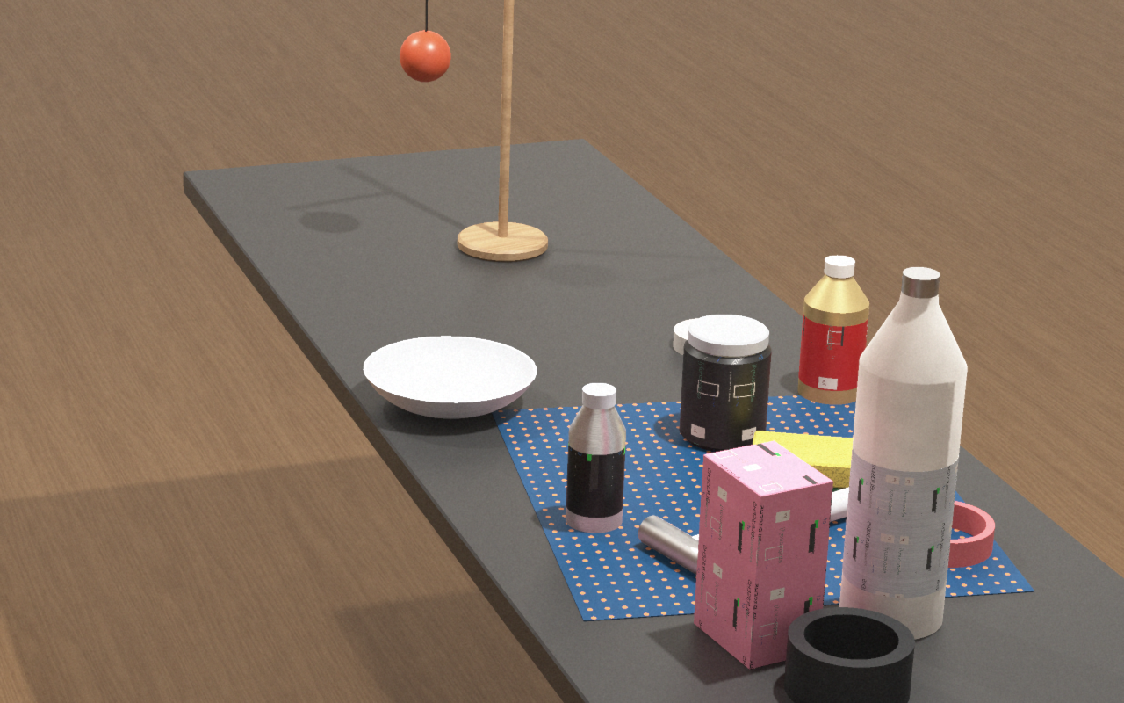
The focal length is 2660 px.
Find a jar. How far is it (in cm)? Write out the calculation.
Pixel: (724, 381)
Edges: (682, 380), (768, 385)
Size in the image = √((768 − 682)² + (385 − 380)²) = 86 px
Real size ≈ 8.3 cm
Depth = focal length × real size / size in the image = 2660 × 8.3 / 86 = 256.7 cm
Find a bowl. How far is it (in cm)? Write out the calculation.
Pixel: (450, 375)
Edges: (367, 377), (534, 377)
Size in the image = 534 − 367 = 167 px
Real size ≈ 16.6 cm
Depth = focal length × real size / size in the image = 2660 × 16.6 / 167 = 264.4 cm
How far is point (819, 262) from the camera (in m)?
5.04
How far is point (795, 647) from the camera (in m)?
2.11
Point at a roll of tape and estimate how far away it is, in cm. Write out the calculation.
Pixel: (848, 657)
Edges: (786, 655), (913, 655)
Size in the image = 913 − 786 = 127 px
Real size ≈ 10.0 cm
Depth = focal length × real size / size in the image = 2660 × 10.0 / 127 = 209.4 cm
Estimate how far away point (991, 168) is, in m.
5.62
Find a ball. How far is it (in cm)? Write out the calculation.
Pixel: (425, 56)
Edges: (399, 56), (450, 56)
Size in the image = 450 − 399 = 51 px
Real size ≈ 5.5 cm
Depth = focal length × real size / size in the image = 2660 × 5.5 / 51 = 286.9 cm
